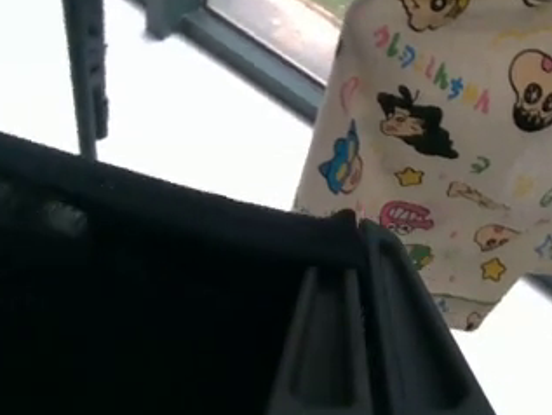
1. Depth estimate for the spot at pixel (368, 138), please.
I'd say 0.407 m.
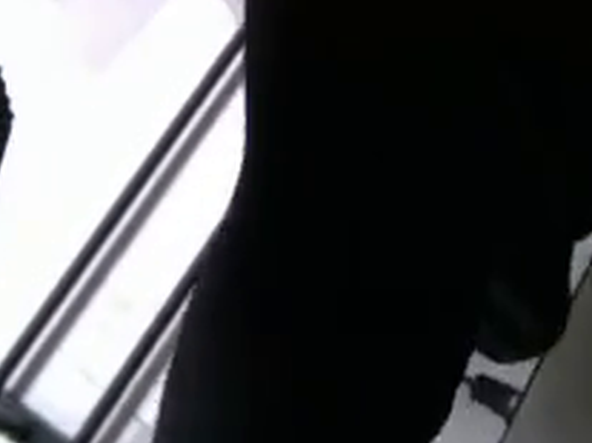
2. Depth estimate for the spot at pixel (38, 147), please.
I'd say 1.263 m.
